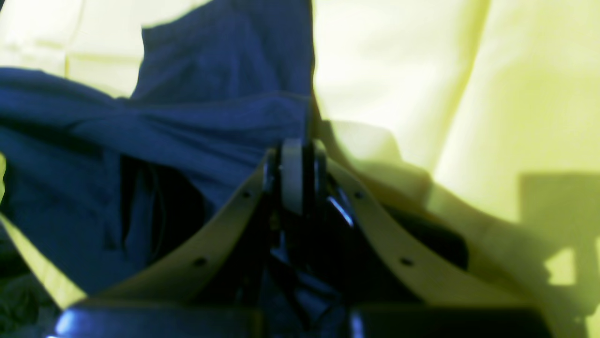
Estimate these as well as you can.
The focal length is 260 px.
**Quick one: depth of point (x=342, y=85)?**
180 mm

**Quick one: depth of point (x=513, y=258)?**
138 mm

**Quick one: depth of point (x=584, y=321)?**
125 mm

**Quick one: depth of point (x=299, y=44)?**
178 mm

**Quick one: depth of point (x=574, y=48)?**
125 mm

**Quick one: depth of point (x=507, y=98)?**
139 mm

